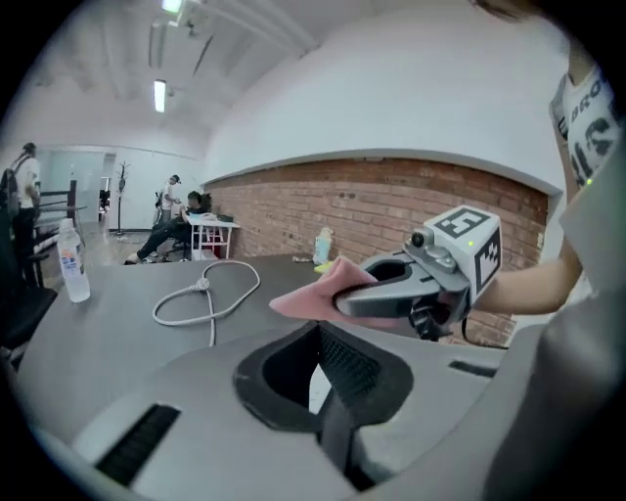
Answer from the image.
Compared with the spot at pixel (331, 328), is the cloth located at (310, 294) closer to the camera?
Answer: No
Is the spot at pixel (200, 200) at less than 20 ft from the camera?
Answer: Yes
How far away from the viewer does the spot at pixel (208, 142) sit? Tell me briefly.
Answer: 10.3 ft.
How far from the camera would you say the spot at pixel (232, 228) is? Tell me briefly.
Answer: About 6.7 ft from the camera.
So how far away from us is the spot at pixel (182, 194) in this picture? Tell me briefly.
Answer: Looks like 10.8 ft.
Depth of the spot at pixel (218, 125) from the viewer? Tell me briefly.
Answer: That's 8.5 ft.
What's the depth of the spot at pixel (245, 131) in this frame? Tell me briefly.
Answer: 5.1 ft.
What is the Euclidean distance between the spot at pixel (218, 125) and the spot at pixel (182, 194)? Tell me briefly.
Answer: They're about 7.1 ft apart.
